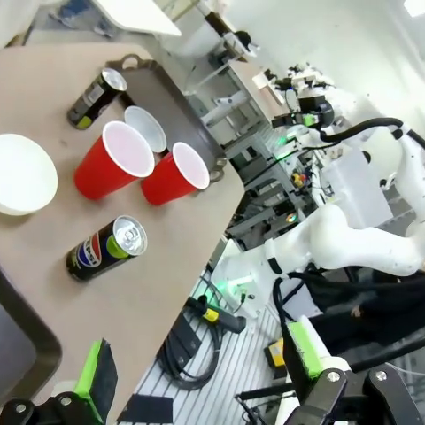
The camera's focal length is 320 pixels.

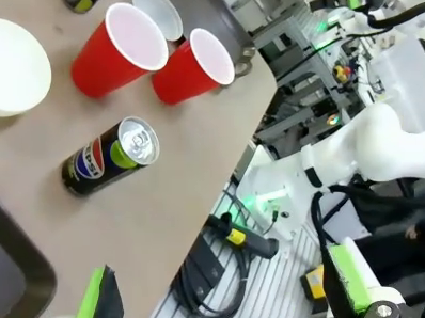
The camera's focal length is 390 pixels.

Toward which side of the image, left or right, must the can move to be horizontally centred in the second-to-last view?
right
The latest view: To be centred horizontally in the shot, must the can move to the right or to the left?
right
